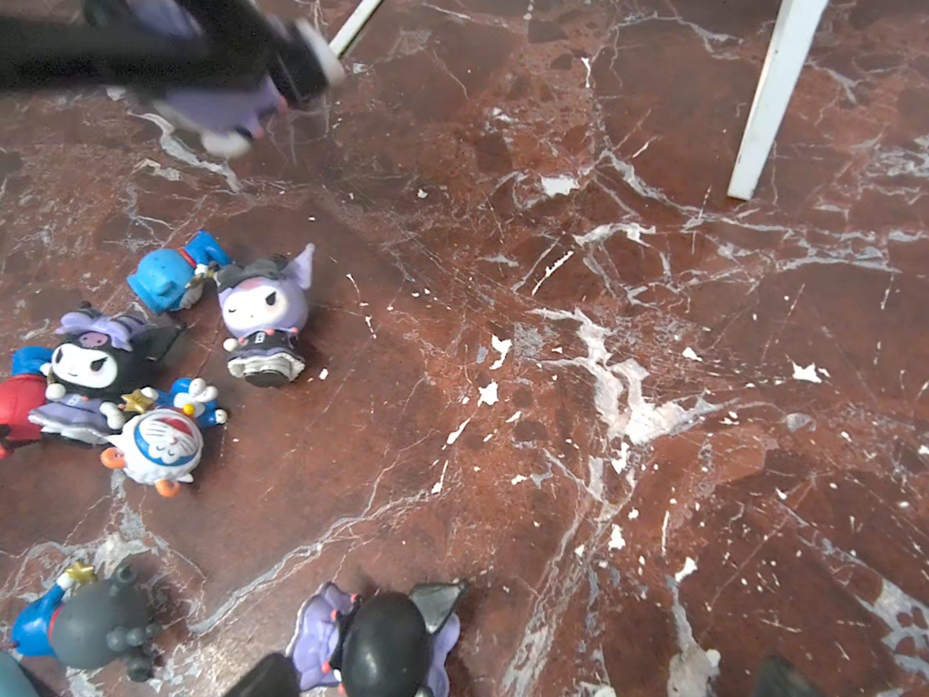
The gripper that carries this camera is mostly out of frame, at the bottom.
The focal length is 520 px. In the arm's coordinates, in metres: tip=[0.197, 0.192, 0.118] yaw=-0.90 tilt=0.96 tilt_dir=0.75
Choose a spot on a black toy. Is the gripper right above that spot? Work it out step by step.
Black toy: pixel (387, 659)
Where the gripper would land: (545, 676)
Gap right in the picture: about -0.052 m
Gap up in the picture: about 0.005 m
Picture right, in the arm's axes = (cos(yaw), sin(yaw)) = (cos(-0.90), sin(-0.90)) = (0.622, -0.783)
Picture up, in the arm's axes = (-sin(yaw), cos(yaw)) = (0.783, 0.622)
Move = gap right * picture right + gap up * picture up = -0.052 * (0.622, -0.783) + 0.005 * (0.783, 0.622) = (-0.028, 0.044) m
Target = tip + move = (0.197, 0.192) + (-0.028, 0.044) = (0.169, 0.236) m
Distance to move = sqrt((-0.028)^2 + 0.044^2) = 0.052 m
Lined up (within 0.02 m)? 0.052 >= 0.02, so no
